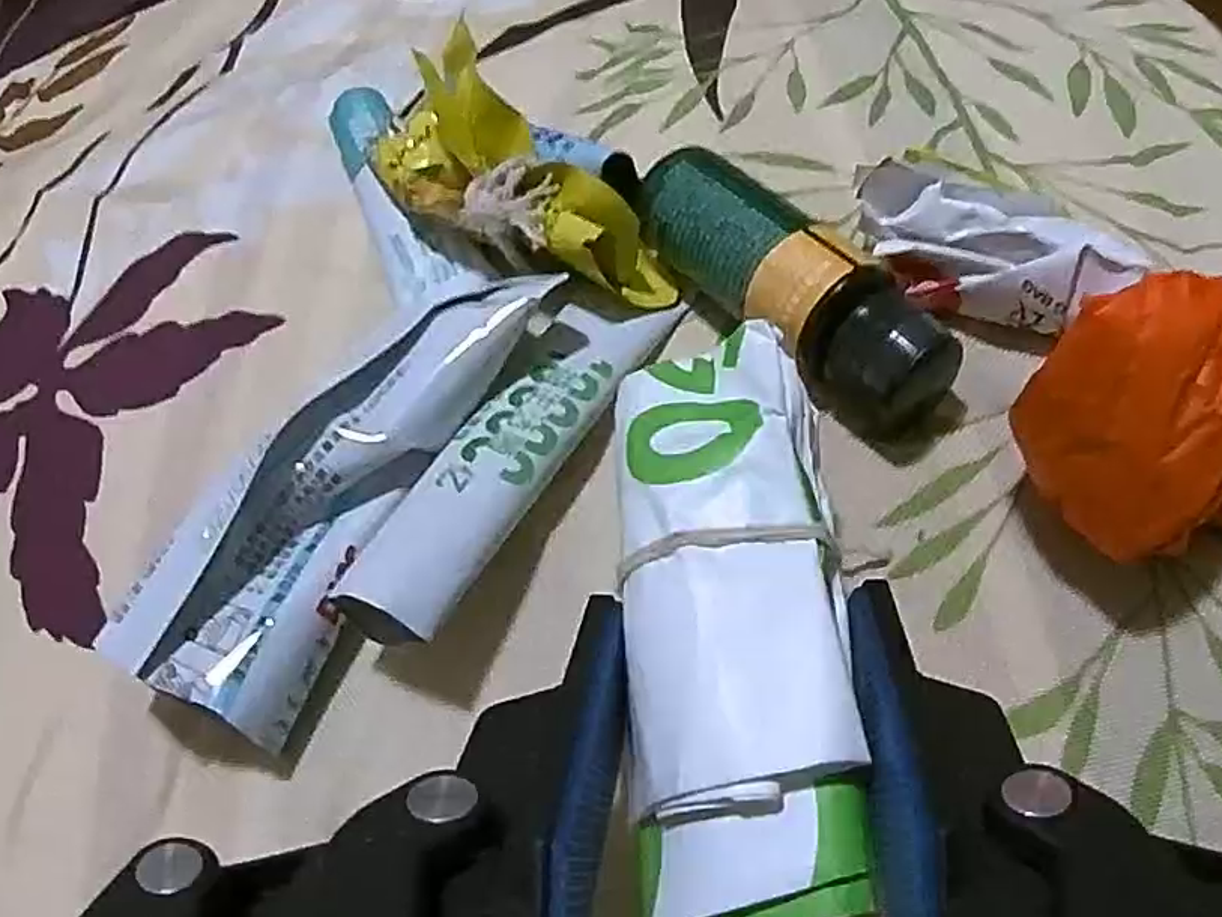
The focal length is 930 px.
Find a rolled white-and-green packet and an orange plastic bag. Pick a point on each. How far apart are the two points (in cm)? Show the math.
Rolled white-and-green packet: at (731, 588), depth ≈ 10.8 cm
Orange plastic bag: at (1182, 408), depth ≈ 11.3 cm
Difference in the image plane ≈ 6.3 cm
Depth difference = 11.3 − 10.8 = 0.5 cm
Straight-line distance = √(difference in the image plane² + depth difference²) = √(6.3² + 0.5²) = 6.3 cm
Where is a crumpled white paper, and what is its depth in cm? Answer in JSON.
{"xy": [986, 257], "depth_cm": 16.1}
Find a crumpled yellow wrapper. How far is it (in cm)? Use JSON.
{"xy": [505, 182], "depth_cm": 17.5}
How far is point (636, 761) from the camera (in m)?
0.10
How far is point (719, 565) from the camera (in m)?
0.11
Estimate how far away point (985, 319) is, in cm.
16.7
